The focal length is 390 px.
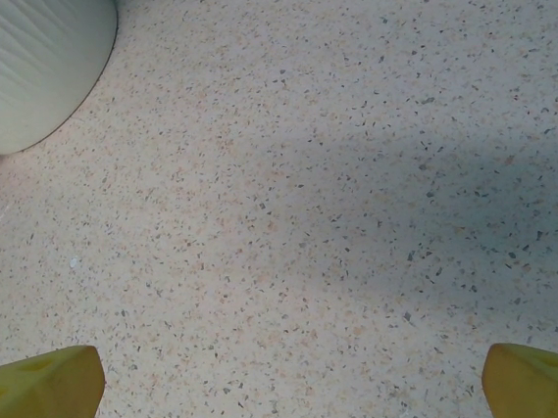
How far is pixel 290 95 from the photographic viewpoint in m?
0.274

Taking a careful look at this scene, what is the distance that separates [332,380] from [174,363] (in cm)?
10.2

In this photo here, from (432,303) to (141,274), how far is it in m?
0.192

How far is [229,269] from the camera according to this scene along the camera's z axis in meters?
0.244

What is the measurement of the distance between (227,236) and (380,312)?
4.32 inches

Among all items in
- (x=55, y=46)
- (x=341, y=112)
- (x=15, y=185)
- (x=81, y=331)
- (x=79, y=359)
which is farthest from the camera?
(x=15, y=185)

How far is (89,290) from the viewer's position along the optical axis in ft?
0.936

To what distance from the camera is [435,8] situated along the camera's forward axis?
25.2 cm

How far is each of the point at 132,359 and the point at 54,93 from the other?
9.95 inches

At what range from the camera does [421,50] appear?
0.804ft

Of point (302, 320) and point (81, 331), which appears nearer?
point (302, 320)

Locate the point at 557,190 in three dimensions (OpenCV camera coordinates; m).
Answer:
(0.138, -0.009, 0.186)

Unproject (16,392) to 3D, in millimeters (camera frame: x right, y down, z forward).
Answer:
(-47, 33, 67)

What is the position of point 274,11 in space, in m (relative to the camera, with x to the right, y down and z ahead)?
(-0.004, -0.159, 0.312)

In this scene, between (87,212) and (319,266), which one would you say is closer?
(319,266)

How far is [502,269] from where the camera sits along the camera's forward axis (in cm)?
18.3

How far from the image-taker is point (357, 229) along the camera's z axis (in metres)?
0.220

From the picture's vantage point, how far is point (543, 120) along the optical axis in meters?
0.200

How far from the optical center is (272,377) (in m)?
0.209

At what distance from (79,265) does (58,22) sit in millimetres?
205

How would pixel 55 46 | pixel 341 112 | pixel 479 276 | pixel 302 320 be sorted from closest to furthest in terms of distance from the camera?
1. pixel 479 276
2. pixel 302 320
3. pixel 341 112
4. pixel 55 46

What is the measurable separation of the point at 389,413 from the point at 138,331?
0.166m

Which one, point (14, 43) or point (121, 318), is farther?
point (14, 43)
